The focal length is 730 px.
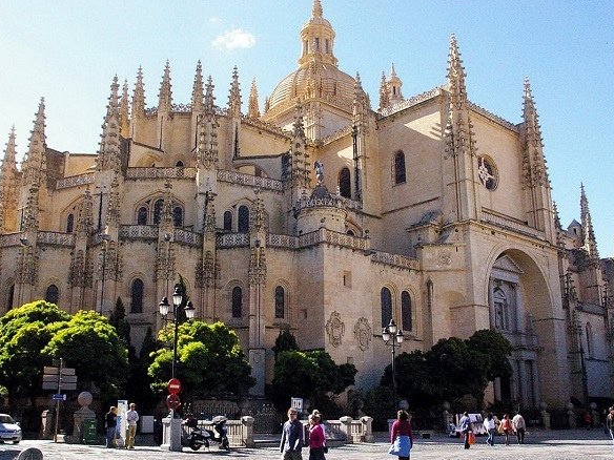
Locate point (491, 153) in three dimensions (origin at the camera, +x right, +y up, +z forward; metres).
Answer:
(12.84, 5.30, 50.88)

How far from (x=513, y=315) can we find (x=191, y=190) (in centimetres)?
2343

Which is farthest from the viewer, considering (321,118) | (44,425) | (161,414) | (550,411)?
(321,118)

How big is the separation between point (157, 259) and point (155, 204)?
634 centimetres

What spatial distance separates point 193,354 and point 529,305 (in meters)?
28.9

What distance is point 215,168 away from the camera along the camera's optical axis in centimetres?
4241

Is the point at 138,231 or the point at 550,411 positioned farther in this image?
the point at 550,411

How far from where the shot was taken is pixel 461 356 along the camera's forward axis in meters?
37.7

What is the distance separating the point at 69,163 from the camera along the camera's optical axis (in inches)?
1869

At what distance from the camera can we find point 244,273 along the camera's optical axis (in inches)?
1530

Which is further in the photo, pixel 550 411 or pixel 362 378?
pixel 550 411

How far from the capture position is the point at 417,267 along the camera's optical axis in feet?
146

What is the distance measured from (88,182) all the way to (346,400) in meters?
19.8

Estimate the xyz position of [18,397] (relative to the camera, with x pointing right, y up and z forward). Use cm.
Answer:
(-1266, -735, 3186)

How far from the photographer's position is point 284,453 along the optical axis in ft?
40.6

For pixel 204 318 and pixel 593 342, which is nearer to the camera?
pixel 204 318

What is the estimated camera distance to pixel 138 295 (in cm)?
3801

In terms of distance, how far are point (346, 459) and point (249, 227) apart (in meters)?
21.9

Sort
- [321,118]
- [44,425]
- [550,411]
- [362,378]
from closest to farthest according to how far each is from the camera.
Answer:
[44,425]
[362,378]
[550,411]
[321,118]

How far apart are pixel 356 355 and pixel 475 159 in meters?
15.8

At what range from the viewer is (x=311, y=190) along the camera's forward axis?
45.8 meters

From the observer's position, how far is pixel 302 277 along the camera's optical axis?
39570 mm

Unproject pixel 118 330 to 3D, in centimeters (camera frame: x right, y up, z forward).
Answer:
(-906, -482, 3490)
